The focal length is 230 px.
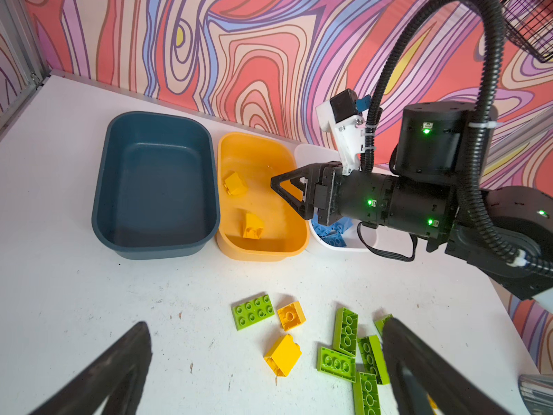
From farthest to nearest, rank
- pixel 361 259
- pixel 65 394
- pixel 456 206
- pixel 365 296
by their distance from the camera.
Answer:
pixel 361 259, pixel 365 296, pixel 456 206, pixel 65 394

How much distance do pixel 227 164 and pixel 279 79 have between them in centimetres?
22.6

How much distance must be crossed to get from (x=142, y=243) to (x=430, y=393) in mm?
376

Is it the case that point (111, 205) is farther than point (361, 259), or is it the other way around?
point (361, 259)

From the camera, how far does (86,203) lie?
1.138 ft

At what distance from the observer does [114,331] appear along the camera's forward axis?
0.29 m

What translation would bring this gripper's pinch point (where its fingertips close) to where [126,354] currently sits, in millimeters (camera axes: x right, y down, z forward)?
(-45, -3, -18)

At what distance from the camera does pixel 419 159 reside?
0.738 ft

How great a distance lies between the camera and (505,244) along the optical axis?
0.19m

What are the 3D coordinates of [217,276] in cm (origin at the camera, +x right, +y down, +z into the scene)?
(-9.8, 10.5, 37.6)

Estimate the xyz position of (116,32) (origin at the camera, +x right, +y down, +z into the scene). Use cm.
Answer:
(-31.1, -31.8, 42.6)

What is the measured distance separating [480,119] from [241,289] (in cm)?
34.8

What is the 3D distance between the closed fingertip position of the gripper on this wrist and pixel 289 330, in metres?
0.32

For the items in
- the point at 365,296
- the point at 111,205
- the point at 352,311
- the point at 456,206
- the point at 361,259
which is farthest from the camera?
the point at 361,259

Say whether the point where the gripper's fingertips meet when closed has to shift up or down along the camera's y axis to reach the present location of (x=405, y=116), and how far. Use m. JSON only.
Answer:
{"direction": "up", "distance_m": 0.129}

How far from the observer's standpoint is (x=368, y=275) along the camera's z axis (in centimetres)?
50.8

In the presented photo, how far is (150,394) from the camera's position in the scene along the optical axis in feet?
0.91

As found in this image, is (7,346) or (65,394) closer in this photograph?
(65,394)

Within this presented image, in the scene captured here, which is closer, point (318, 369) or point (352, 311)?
point (318, 369)

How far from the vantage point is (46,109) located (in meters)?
0.39

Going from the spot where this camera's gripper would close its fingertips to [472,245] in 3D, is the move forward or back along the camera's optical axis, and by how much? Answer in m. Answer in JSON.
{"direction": "forward", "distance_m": 0.116}

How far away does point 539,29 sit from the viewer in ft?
1.44

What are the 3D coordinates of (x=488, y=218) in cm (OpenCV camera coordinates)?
(16.8, 0.8, 19.5)

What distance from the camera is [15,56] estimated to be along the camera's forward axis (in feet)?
1.34

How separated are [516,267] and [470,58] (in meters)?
0.56

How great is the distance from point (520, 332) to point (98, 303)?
97.4 centimetres

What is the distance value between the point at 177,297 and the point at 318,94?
51.7 centimetres
